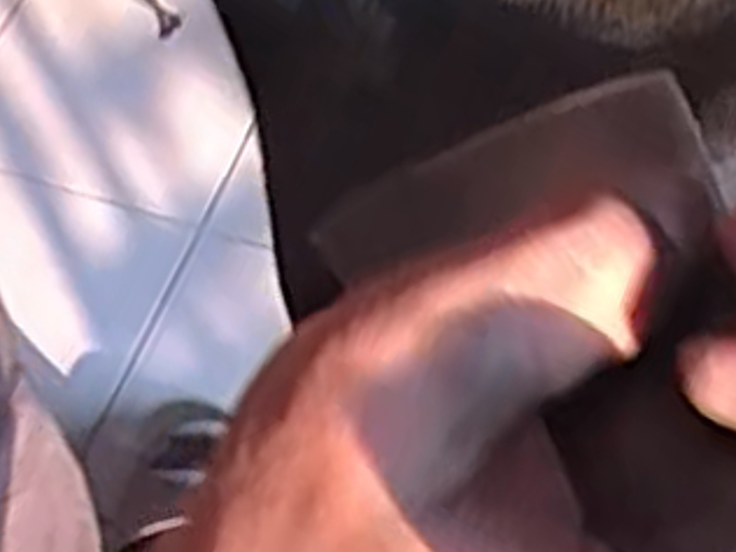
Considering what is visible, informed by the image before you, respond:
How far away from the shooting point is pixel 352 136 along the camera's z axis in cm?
28.3

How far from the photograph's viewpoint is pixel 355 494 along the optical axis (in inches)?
7.89

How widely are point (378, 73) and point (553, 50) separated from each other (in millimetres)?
34

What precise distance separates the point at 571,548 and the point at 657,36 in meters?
0.12

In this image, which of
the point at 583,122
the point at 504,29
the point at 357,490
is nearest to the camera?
the point at 357,490

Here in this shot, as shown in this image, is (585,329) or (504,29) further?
(504,29)

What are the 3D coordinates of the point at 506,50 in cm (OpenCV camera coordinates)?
(2.7, -4.4, 29.1)

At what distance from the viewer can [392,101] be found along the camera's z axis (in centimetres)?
28.7

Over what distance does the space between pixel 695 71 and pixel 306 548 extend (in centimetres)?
11.3

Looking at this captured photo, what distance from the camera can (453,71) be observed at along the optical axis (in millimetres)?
290

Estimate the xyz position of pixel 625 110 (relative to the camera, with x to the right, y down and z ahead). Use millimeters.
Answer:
(45, -29, 263)

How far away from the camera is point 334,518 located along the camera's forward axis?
0.20 meters

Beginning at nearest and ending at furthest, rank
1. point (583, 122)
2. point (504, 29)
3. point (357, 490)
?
point (357, 490) → point (583, 122) → point (504, 29)

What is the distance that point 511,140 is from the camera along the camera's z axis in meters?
0.27

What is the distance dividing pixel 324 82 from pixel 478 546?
121mm

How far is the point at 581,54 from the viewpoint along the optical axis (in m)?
0.28

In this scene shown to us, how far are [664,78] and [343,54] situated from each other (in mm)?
66

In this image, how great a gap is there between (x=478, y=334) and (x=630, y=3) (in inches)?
4.29

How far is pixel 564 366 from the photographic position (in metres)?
0.21

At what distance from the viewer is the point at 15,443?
1.218ft

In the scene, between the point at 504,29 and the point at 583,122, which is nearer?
the point at 583,122

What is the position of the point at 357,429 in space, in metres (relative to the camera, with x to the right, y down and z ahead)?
(-0.001, 0.020, 0.200)
